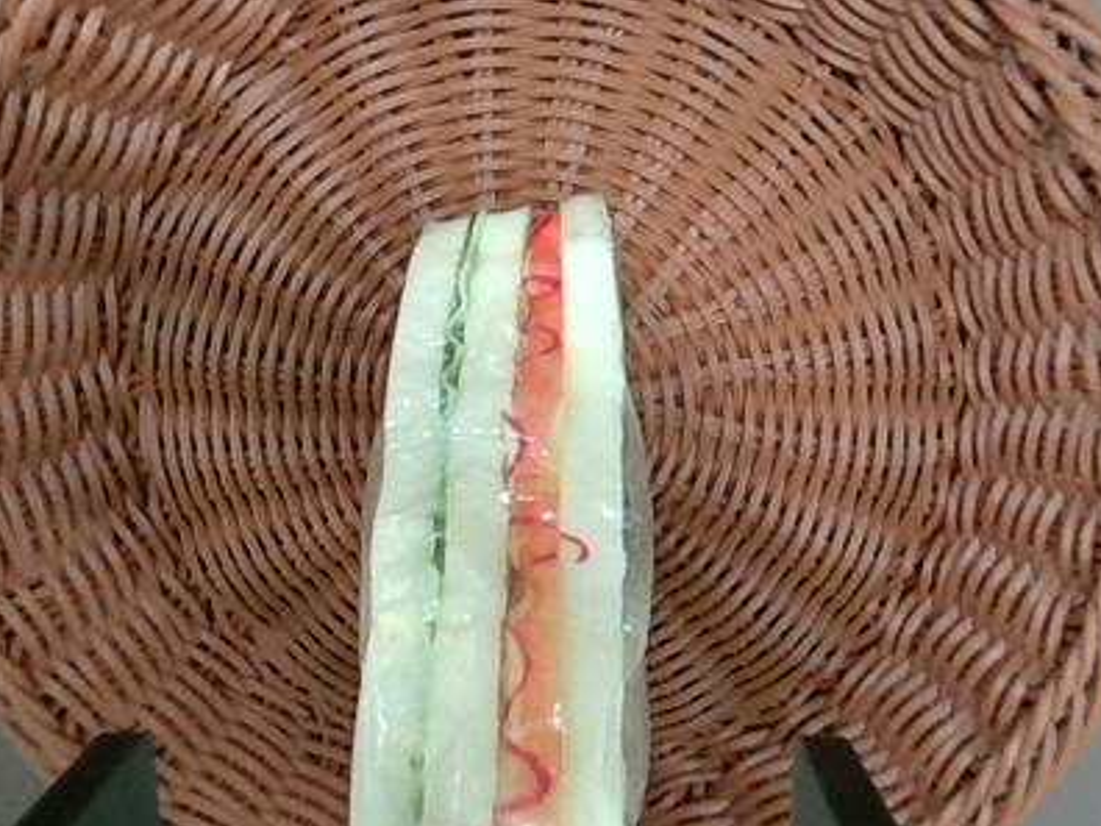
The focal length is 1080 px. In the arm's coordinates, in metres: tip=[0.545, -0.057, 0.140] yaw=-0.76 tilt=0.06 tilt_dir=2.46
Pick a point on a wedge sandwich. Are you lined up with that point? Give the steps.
Wedge sandwich: at (504, 563)
Going straight down, the gripper lands at: (502, 677)
Offset right in the image ≈ -0.002 m
Offset up in the image ≈ 0.016 m
Image right, in the arm's axes = (cos(yaw), sin(yaw)) = (cos(-0.76), sin(-0.76)) = (0.725, -0.689)
Image up, in the arm's axes = (-sin(yaw), cos(yaw)) = (0.689, 0.725)
Move = offset right × image right + offset up × image up = -0.002 × (0.725, -0.689) + 0.016 × (0.689, 0.725) = (0.010, 0.013) m
Goal = tip + move = (0.545, -0.057) + (0.010, 0.013) = (0.555, -0.044) m
Length of the move = √(0.010² + 0.013²) = 0.016 m
Lined up (within 0.02 m)? 0.016 < 0.02, so yes
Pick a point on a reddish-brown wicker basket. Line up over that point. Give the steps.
Reddish-brown wicker basket: at (918, 282)
Going straight down, the gripper lands at: (502, 677)
Offset right in the image ≈ 0.094 m
Offset up in the image ≈ 0.063 m
Image right, in the arm's axes = (cos(yaw), sin(yaw)) = (cos(-0.76), sin(-0.76)) = (0.725, -0.689)
Image up, in the arm's axes = (-sin(yaw), cos(yaw)) = (0.689, 0.725)
Move = offset right × image right + offset up × image up = 0.094 × (0.725, -0.689) + 0.063 × (0.689, 0.725) = (0.112, -0.019) m
Goal = tip + move = (0.545, -0.057) + (0.112, -0.019) = (0.657, -0.076) m
Length of the move = √(0.112² + (-0.019)²) = 0.114 m
Lined up before moving (within 0.02 m)? 0.114 ≥ 0.02, so no
